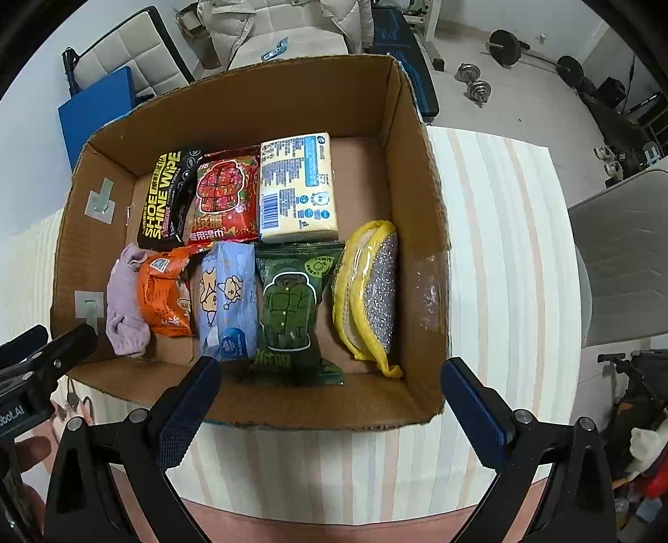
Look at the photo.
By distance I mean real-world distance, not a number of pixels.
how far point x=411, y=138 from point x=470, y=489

14.4 inches.

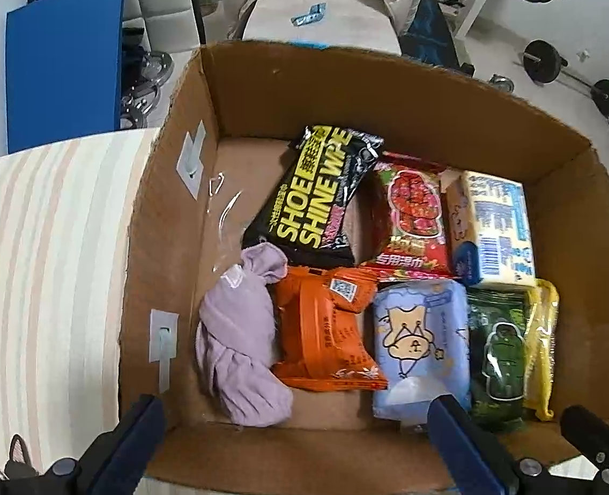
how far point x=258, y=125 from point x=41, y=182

9.4 inches.

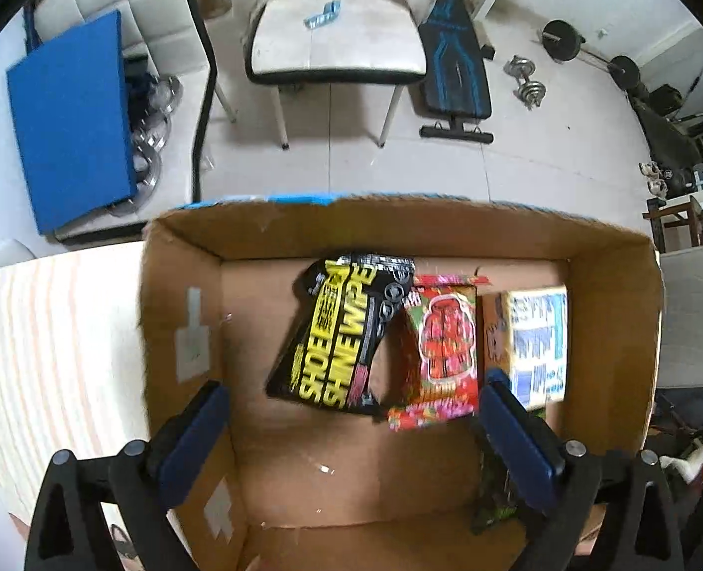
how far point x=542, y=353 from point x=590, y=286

4.0 inches.

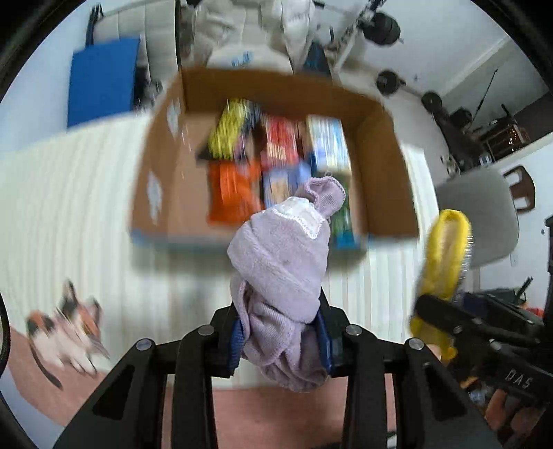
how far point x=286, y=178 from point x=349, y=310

8.5 inches.

